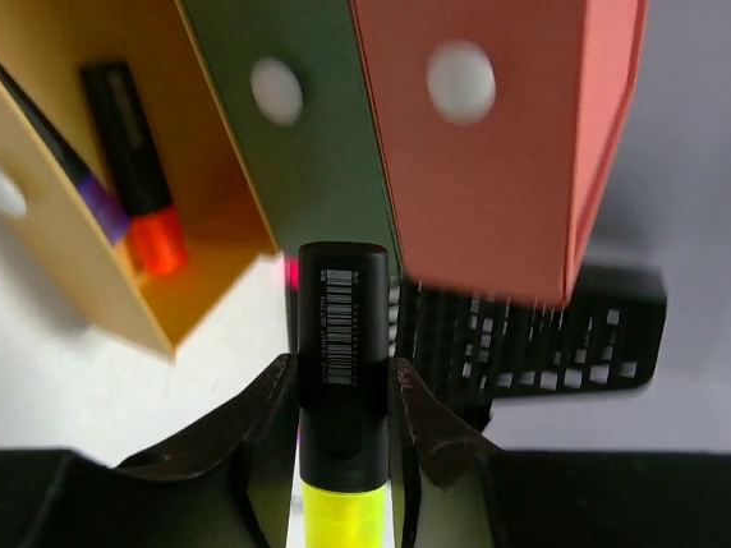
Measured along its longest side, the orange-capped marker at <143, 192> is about 4.1in.
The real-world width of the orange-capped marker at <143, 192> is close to 0.9in.
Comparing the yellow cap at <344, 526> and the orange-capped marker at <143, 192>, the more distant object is the orange-capped marker.
